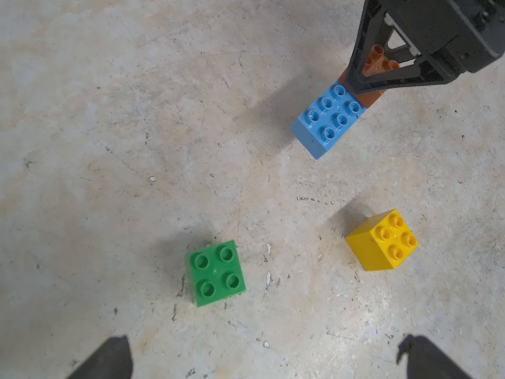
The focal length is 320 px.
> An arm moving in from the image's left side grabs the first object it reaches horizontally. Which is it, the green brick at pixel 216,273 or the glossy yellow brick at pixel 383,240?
the green brick
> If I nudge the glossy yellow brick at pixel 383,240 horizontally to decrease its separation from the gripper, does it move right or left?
left
